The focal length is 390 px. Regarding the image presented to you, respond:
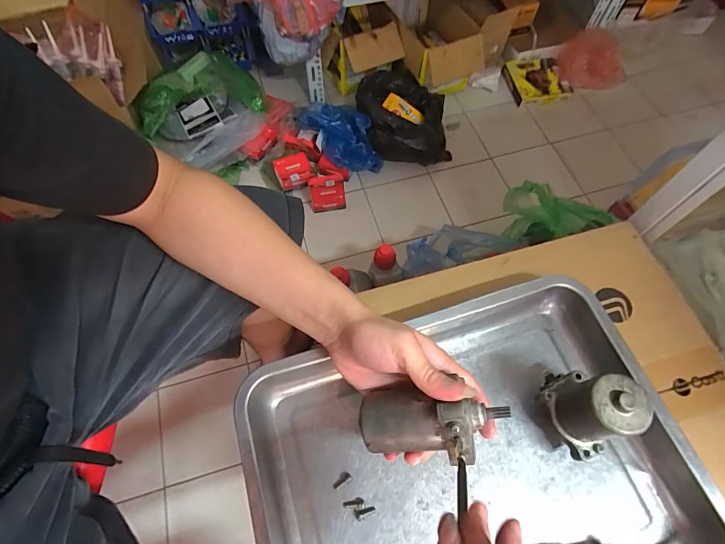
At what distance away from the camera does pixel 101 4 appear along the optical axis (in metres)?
1.144

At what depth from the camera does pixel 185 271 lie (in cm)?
41.6

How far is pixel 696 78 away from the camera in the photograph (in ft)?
4.463

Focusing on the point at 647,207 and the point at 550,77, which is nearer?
the point at 647,207

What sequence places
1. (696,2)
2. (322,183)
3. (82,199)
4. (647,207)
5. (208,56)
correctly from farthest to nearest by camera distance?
(696,2) > (208,56) > (322,183) > (647,207) > (82,199)

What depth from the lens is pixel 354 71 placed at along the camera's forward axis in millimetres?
1163

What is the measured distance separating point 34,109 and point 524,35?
1.546m

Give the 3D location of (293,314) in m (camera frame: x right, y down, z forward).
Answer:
(-0.063, 0.038, 0.354)

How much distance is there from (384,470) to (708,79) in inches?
69.28

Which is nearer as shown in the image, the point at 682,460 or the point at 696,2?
the point at 682,460

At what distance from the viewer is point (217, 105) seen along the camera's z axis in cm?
105.1

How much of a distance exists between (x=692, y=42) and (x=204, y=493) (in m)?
2.023

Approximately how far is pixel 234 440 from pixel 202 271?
56.3 centimetres

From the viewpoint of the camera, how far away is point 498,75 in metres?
1.276

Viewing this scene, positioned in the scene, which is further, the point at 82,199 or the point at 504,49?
the point at 504,49

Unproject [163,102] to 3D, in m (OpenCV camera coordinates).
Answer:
(-0.534, -0.457, 1.045)

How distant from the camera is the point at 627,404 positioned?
30.5 cm

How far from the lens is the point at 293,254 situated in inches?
13.96

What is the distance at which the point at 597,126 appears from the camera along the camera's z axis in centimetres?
120.8

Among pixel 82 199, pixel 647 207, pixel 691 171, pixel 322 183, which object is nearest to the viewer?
pixel 82 199

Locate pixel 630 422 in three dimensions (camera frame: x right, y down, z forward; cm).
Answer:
(21.1, 11.8, 30.7)

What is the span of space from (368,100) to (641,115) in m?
0.866

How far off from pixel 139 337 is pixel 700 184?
0.631 m
